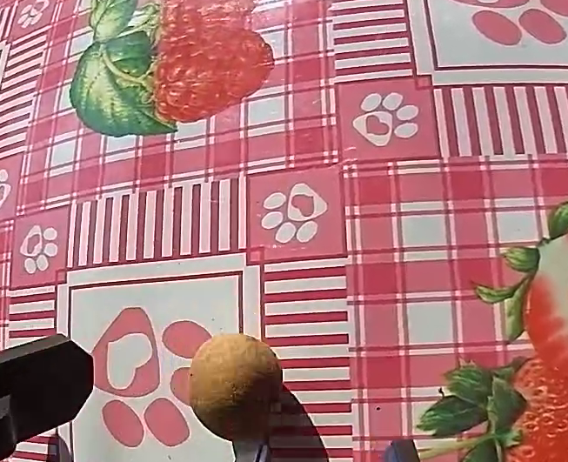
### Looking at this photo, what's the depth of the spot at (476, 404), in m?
0.133 m

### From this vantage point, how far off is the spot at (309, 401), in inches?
5.7 in

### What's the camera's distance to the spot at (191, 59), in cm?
19.0 cm

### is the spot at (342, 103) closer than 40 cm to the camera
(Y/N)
Y

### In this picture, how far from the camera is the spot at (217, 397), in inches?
5.1 in

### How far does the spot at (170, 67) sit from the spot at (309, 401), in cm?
12.9 cm

